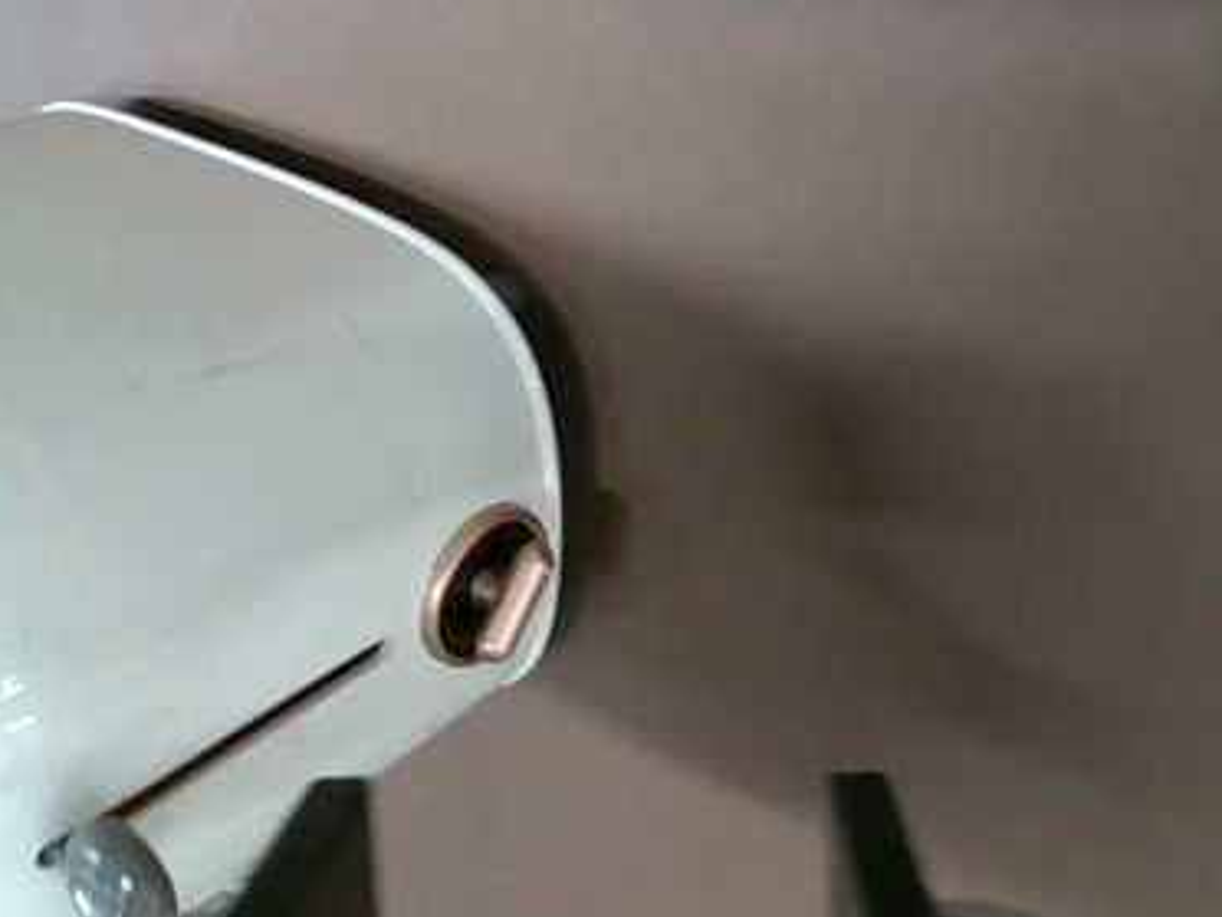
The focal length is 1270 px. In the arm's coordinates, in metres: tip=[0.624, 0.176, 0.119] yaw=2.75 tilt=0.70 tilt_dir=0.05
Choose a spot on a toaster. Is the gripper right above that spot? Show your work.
Toaster: pixel (119, 468)
Spot straight below the gripper: (1028, 429)
Offset right in the image ≈ -0.124 m
Offset up in the image ≈ 0.005 m (measured parallel to the ground, though from here the point appears below the landing spot)
Image right, in the arm's axes = (cos(yaw), sin(yaw)) = (cos(2.75), sin(2.75)) = (-0.924, 0.382)
Image up, in the arm's axes = (-sin(yaw), cos(yaw)) = (-0.382, -0.924)
Move = offset right × image right + offset up × image up = -0.124 × (-0.924, 0.382) + 0.005 × (-0.382, -0.924) = (0.113, -0.052) m
New position = tip + move = (0.624, 0.176) + (0.113, -0.052) = (0.737, 0.124) m
Length of the move = √(0.113² + (-0.052)²) = 0.124 m
Lined up (within 0.02 m)? 0.124 ≥ 0.02, so no
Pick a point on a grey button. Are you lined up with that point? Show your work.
Grey button: pixel (119, 875)
Spot straight below the gripper: (1028, 429)
Offset right in the image ≈ -0.090 m
Offset up in the image ≈ -0.047 m
Image right, in the arm's axes = (cos(yaw), sin(yaw)) = (cos(2.75), sin(2.75)) = (-0.924, 0.382)
Image up, in the arm's axes = (-sin(yaw), cos(yaw)) = (-0.382, -0.924)
Move = offset right × image right + offset up × image up = -0.090 × (-0.924, 0.382) + (-0.047) × (-0.382, -0.924) = (0.101, 0.009) m
New position = tip + move = (0.624, 0.176) + (0.101, 0.009) = (0.725, 0.185) m
Length of the move = √(0.101² + 0.009²) = 0.101 m
Lined up (within 0.02 m)? 0.101 ≥ 0.02, so no
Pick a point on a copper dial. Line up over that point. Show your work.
Copper dial: pixel (494, 586)
Spot straight below the gripper: (1028, 429)
Offset right in the image ≈ -0.105 m
Offset up in the image ≈ -0.050 m
Image right, in the arm's axes = (cos(yaw), sin(yaw)) = (cos(2.75), sin(2.75)) = (-0.924, 0.382)
Image up, in the arm's axes = (-sin(yaw), cos(yaw)) = (-0.382, -0.924)
Move = offset right × image right + offset up × image up = -0.105 × (-0.924, 0.382) + (-0.050) × (-0.382, -0.924) = (0.116, 0.006) m
New position = tip + move = (0.624, 0.176) + (0.116, 0.006) = (0.740, 0.182) m
Length of the move = √(0.116² + 0.006²) = 0.116 m
Lined up already (within 0.02 m)? 0.116 ≥ 0.02, so no
